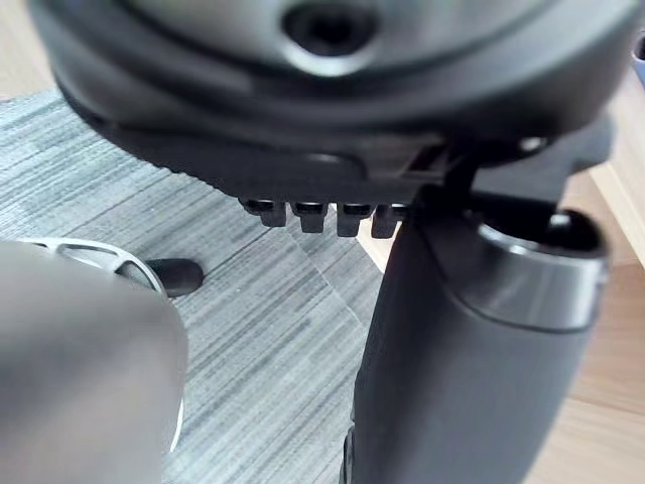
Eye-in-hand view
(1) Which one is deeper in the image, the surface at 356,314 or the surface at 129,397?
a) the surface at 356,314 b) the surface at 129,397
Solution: a)
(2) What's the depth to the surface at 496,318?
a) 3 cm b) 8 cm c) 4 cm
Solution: c)
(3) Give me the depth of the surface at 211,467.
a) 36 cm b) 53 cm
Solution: b)
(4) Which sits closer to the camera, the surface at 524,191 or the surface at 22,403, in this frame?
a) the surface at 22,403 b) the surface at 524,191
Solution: b)
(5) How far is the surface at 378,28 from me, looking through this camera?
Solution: 4 cm
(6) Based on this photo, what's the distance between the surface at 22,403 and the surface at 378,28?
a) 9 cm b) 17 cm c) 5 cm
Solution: b)
